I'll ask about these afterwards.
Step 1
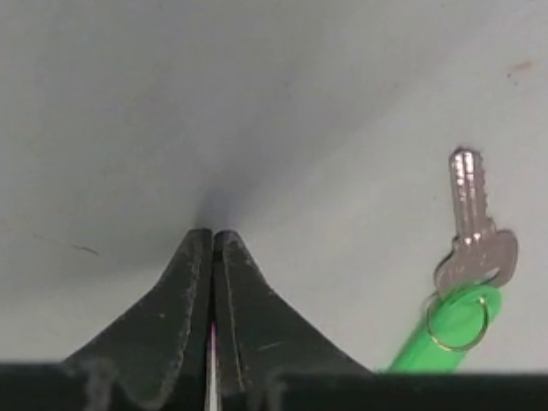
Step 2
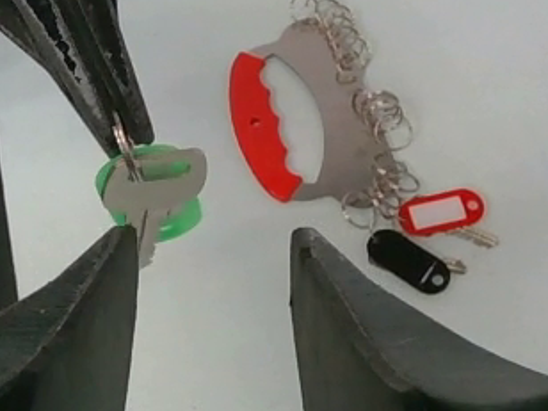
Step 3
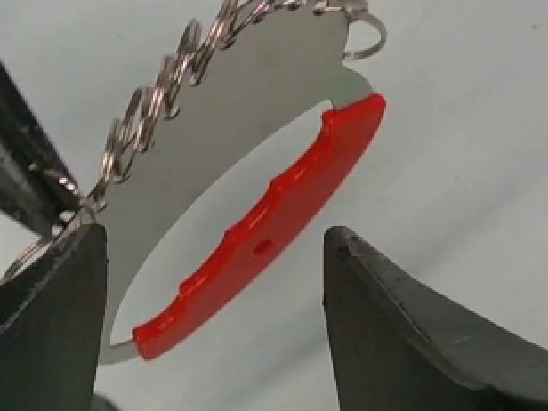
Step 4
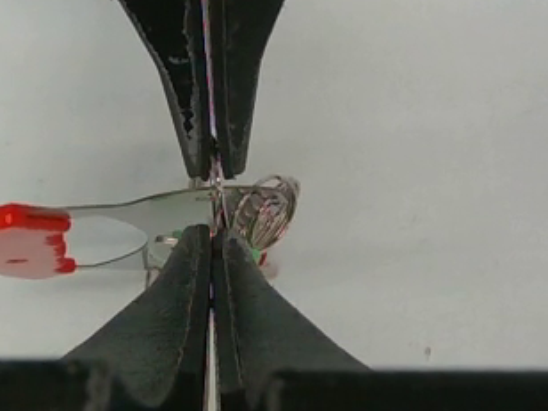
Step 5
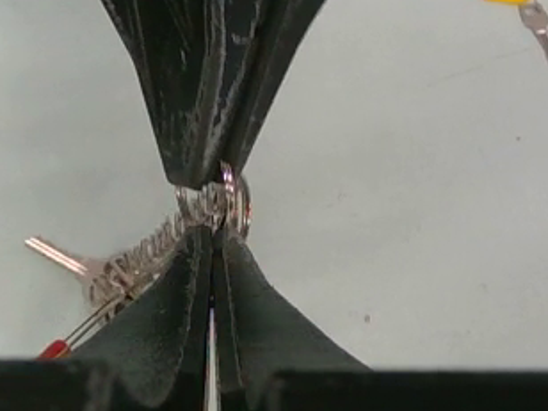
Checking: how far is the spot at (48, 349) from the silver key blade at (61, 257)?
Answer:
43 millimetres.
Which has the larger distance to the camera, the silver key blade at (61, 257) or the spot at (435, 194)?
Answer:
The spot at (435, 194).
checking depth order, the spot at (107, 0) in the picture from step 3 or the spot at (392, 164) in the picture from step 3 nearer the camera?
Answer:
The spot at (392, 164) in the picture from step 3.
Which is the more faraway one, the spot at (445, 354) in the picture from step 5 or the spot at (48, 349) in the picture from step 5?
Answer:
The spot at (445, 354) in the picture from step 5.
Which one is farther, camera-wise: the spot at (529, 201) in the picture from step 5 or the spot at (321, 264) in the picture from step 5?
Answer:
The spot at (529, 201) in the picture from step 5.
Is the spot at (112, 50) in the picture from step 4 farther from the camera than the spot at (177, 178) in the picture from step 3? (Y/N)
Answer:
Y.
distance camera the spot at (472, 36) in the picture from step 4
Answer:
437 millimetres.
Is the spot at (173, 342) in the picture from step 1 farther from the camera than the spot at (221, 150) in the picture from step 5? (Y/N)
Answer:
N.
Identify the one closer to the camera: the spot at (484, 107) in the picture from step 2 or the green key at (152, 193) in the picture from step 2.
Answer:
The green key at (152, 193) in the picture from step 2.
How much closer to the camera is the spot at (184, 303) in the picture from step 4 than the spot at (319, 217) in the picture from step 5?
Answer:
298 millimetres.
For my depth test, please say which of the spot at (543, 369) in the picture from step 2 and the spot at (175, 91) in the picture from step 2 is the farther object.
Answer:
The spot at (175, 91) in the picture from step 2.
